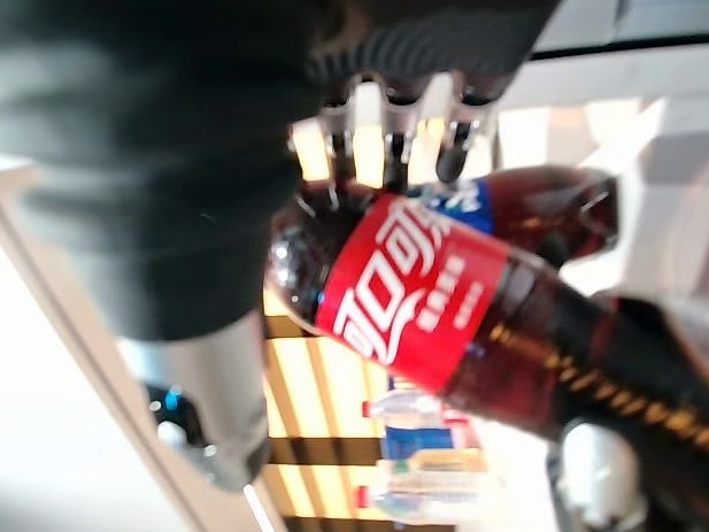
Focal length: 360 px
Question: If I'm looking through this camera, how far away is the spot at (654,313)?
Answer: It's roughly 12.0 cm from the lens.

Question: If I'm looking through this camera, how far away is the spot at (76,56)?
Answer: It's roughly 4.0 cm from the lens.

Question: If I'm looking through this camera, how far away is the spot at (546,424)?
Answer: It's roughly 11.9 cm from the lens.

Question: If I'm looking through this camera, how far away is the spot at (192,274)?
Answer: It's roughly 6.2 cm from the lens.

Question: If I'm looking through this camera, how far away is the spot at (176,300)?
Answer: It's roughly 6.4 cm from the lens.

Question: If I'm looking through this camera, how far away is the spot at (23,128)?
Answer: It's roughly 4.5 cm from the lens.

